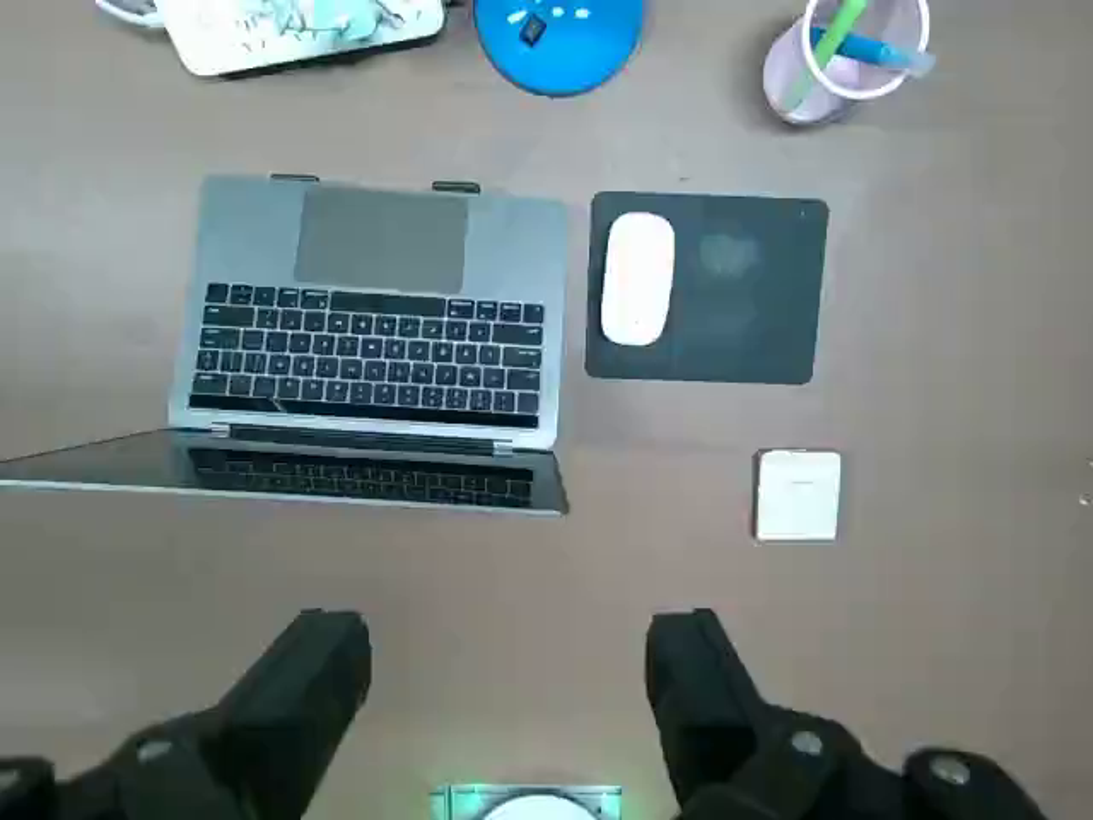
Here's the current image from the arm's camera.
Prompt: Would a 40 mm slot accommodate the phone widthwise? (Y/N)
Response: N

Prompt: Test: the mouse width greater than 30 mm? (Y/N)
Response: Y

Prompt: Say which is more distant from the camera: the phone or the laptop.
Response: phone

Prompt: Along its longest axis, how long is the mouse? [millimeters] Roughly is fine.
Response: 114

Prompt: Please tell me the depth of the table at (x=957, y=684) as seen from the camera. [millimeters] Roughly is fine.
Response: 659

